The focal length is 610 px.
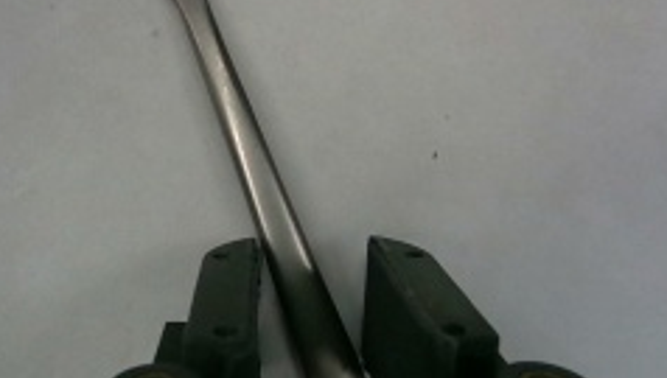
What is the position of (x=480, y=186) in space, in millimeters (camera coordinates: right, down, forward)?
(26, 0, 116)

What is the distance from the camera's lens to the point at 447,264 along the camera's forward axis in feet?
0.37

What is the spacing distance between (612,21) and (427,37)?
3.5 cm

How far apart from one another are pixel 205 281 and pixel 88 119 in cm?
4.5

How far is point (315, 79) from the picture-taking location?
0.11 meters

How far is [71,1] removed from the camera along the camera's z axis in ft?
0.35

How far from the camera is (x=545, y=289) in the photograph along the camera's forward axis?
11.6 cm

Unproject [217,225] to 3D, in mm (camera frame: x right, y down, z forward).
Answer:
(-21, 7, 108)

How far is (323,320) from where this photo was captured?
0.10 m

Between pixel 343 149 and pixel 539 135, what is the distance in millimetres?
36

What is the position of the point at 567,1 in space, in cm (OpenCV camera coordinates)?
(4.2, -3.4, 12.0)

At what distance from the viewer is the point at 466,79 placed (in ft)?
0.38

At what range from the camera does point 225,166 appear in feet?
0.36

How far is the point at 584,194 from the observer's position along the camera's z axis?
118 millimetres

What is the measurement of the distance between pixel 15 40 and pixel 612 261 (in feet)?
0.38

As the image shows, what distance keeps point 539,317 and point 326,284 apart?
40 mm

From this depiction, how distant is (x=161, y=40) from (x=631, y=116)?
0.09 metres

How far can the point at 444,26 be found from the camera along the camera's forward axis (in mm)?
117
